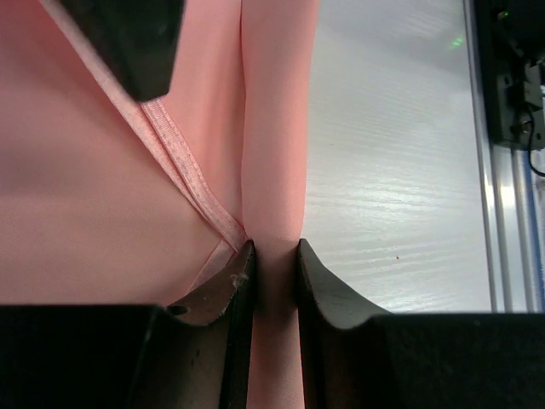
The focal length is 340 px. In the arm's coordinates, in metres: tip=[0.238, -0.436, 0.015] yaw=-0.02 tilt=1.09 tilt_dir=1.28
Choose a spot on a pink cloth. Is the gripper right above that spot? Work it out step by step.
Pink cloth: pixel (129, 199)
Spot straight below the gripper: (273, 247)
Offset right in the image ≈ -0.060 m
Offset up in the image ≈ 0.019 m
Image right, in the arm's axes = (cos(yaw), sin(yaw)) = (cos(-0.02), sin(-0.02)) = (1.000, -0.020)
Image up, in the arm's axes = (-sin(yaw), cos(yaw)) = (0.020, 1.000)
Move = offset right × image right + offset up × image up = -0.060 × (1.000, -0.020) + 0.019 × (0.020, 1.000) = (-0.060, 0.020) m
Target = tip + move = (0.238, -0.436) + (-0.060, 0.020) = (0.178, -0.416) m
Distance to move = √((-0.060)² + 0.020²) = 0.063 m
Lined up (within 0.02 m)? 0.063 ≥ 0.02, so no
